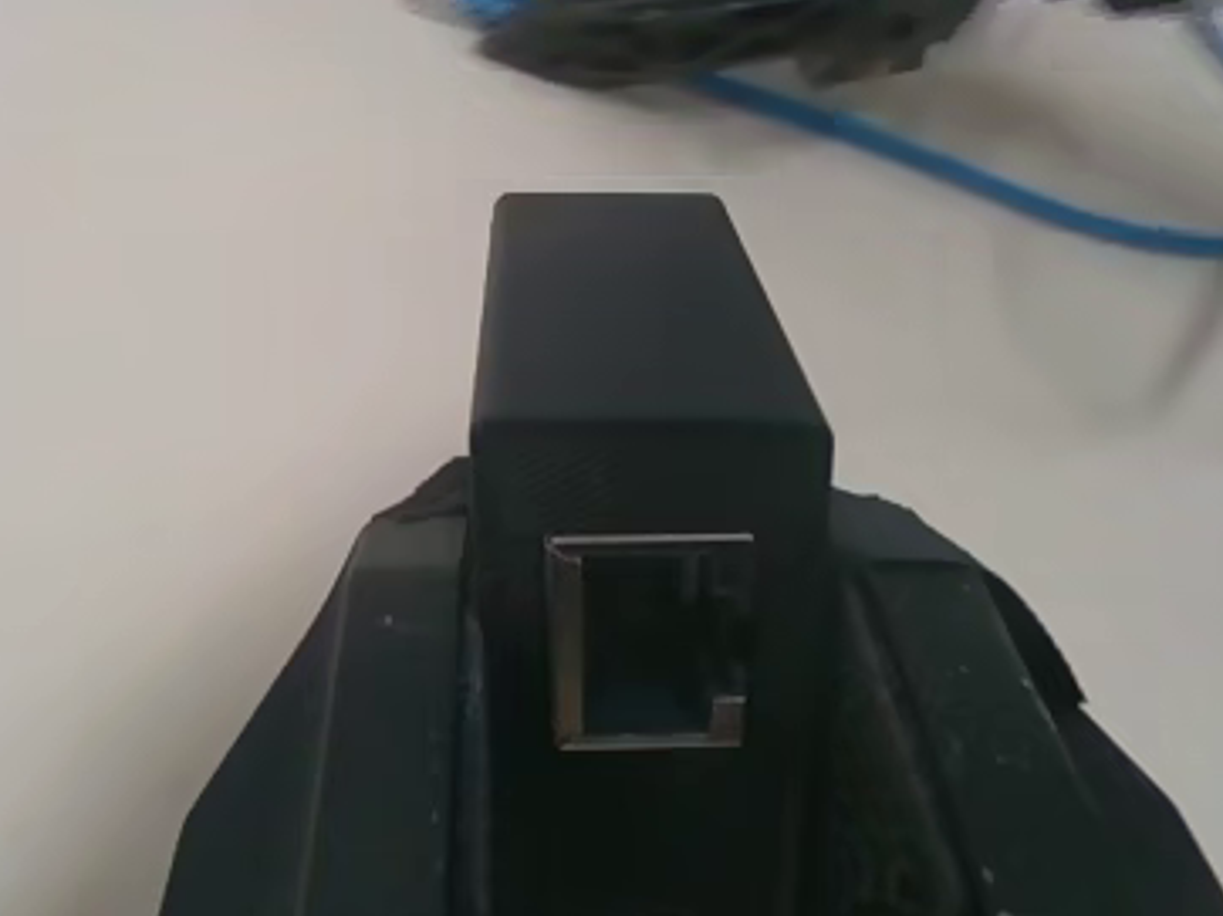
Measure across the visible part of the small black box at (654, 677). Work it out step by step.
Actual size ≈ 1.8 cm
Edge pixels: (487, 681), (818, 675)
Size in the image = √((818 − 487)² + (681 − 675)²) = 331 px
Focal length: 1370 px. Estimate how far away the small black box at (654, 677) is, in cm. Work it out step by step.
Depth = focal length × actual size ÷ size in the image = 1370 × 1.8 ÷ 331 = 7.5 cm
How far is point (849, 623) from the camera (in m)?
0.074
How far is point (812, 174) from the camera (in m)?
0.304
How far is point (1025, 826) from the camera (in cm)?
6.1
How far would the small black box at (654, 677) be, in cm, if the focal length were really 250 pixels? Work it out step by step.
Depth = focal length × actual size ÷ size in the image = 250 × 1.8 ÷ 331 = 1.4 cm
